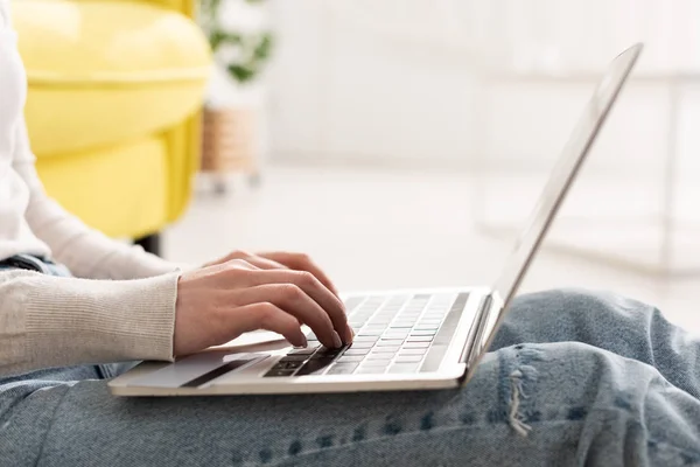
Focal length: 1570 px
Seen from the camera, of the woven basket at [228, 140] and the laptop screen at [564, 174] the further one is the woven basket.
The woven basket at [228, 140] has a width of 0.159 m.
